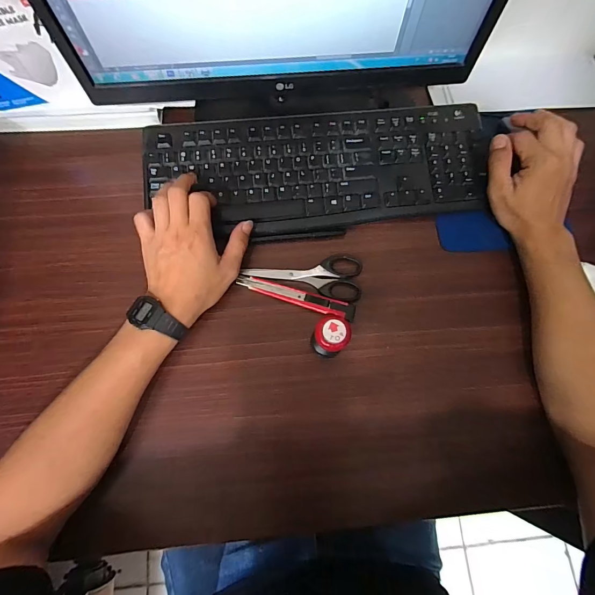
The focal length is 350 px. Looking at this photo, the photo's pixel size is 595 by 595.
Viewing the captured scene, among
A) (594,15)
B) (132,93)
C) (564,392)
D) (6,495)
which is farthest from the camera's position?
(594,15)

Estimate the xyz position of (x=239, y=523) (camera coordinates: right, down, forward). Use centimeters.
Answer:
(-7.8, 30.8, 47.0)

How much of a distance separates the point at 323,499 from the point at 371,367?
0.671 ft

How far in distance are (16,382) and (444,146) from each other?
1.931 ft

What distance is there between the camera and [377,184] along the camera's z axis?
1.434ft

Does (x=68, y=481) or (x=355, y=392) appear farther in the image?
(x=355, y=392)

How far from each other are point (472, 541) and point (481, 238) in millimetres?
1074

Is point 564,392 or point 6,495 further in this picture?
point 564,392

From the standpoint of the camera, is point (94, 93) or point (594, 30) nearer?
point (94, 93)

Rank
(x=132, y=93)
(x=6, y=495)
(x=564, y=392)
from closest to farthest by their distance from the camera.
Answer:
1. (x=6, y=495)
2. (x=564, y=392)
3. (x=132, y=93)

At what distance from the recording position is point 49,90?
0.415 m

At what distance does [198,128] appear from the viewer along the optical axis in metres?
0.440

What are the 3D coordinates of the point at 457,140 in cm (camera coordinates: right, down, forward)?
(20.9, -20.4, 45.0)

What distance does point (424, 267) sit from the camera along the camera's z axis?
434 mm

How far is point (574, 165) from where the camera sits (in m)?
0.388

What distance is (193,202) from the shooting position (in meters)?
0.373

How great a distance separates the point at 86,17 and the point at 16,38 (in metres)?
0.099

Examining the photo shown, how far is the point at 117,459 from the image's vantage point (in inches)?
14.81

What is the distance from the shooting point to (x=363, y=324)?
41.3 cm

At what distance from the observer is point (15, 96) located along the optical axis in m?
0.412

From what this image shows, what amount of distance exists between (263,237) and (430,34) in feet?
0.909

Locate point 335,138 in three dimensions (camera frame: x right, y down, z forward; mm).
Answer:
(49, -205, 446)

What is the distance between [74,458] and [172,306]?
0.531ft
